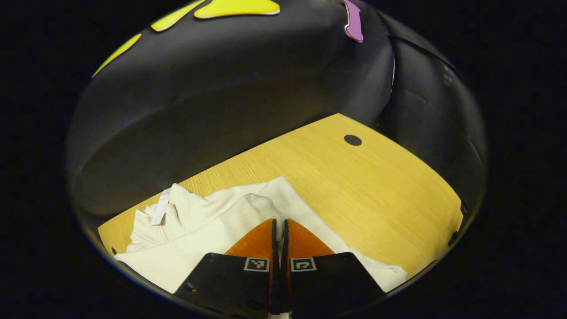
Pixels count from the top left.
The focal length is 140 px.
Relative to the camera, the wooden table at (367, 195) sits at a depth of 0.224 m.
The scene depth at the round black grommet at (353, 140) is 0.337 m.
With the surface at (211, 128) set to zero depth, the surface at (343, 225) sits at -0.047 m.
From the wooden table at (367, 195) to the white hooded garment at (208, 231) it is 0.271 m.
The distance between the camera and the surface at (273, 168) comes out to 0.268 m.
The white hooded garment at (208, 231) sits 0.153 m from the camera.
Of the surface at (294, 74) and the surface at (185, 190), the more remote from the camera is the surface at (294, 74).
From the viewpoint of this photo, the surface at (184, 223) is 0.173 m away.
